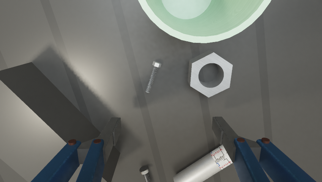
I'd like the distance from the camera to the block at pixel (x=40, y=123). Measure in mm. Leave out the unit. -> 150
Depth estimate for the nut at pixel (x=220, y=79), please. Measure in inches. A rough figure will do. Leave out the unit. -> 7
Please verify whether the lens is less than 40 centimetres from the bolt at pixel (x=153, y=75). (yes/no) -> yes
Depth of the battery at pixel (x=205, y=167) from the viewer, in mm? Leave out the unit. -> 194
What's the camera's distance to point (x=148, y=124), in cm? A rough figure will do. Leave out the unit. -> 20
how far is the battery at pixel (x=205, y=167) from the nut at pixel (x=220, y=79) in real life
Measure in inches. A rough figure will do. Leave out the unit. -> 3
